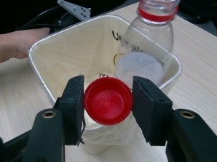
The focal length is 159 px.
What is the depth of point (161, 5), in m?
0.121
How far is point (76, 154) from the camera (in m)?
0.266
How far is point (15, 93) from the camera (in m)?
0.346
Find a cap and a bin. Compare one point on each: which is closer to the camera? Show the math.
Cap: pixel (108, 100), depth ≈ 9.9 cm
Bin: pixel (60, 59), depth ≈ 27.0 cm
Comparison: 9.9 < 27.0
Closer to the camera: cap
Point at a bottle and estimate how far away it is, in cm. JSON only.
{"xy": [153, 30], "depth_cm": 13.7}
